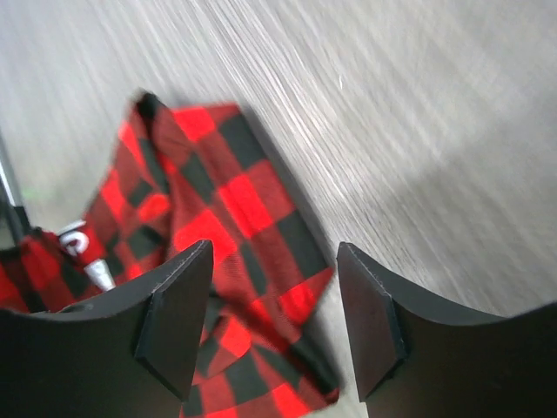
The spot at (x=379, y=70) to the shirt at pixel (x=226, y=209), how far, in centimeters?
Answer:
12.8cm or so.
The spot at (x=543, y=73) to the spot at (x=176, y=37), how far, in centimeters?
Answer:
25.9cm or so.
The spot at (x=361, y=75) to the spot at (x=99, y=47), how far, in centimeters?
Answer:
28.8cm or so.
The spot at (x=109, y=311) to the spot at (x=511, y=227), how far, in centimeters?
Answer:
17.7cm or so.
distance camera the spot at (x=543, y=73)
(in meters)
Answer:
Close to 0.156m.
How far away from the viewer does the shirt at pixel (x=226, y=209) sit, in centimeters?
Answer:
The shirt at pixel (x=226, y=209) sits about 23.1cm away.
